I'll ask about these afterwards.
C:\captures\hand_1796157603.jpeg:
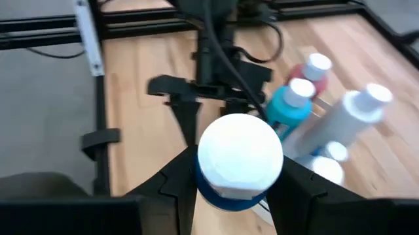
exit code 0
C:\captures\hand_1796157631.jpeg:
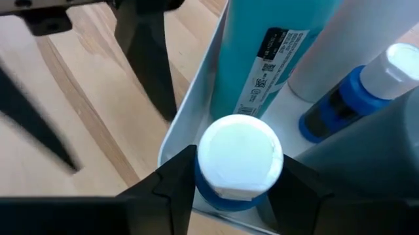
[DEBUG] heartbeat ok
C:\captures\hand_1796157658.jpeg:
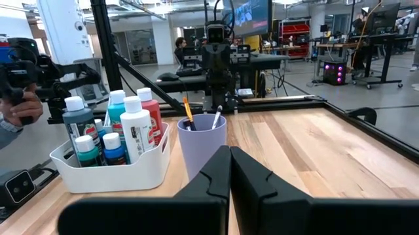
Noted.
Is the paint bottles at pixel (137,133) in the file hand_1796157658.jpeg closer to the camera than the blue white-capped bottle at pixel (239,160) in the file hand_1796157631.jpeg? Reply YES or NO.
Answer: NO
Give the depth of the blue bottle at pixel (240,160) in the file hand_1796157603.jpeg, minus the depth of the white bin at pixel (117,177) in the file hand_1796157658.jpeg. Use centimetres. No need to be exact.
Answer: -30
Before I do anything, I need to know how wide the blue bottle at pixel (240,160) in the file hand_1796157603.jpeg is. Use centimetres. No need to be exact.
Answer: 3
